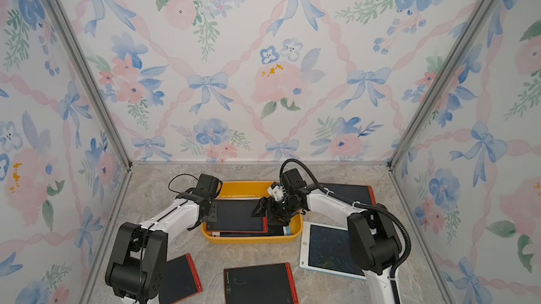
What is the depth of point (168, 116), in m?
1.087
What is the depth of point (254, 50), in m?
0.902
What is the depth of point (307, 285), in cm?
89.2
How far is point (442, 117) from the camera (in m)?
0.970
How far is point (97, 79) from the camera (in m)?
0.962
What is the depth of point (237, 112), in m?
1.066
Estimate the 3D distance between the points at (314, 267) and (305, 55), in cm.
69.9
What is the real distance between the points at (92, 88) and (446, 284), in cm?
137.6
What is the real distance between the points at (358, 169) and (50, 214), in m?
1.138
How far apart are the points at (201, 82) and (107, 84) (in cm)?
33.0
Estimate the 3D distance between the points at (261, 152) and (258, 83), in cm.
32.1
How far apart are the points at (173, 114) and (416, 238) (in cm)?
101.5
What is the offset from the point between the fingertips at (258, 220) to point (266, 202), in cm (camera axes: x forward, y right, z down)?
-6.1, 2.2, -6.7
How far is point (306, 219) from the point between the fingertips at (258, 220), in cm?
18.8
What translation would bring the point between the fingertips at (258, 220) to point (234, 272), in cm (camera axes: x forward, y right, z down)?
-8.3, -8.5, 16.6
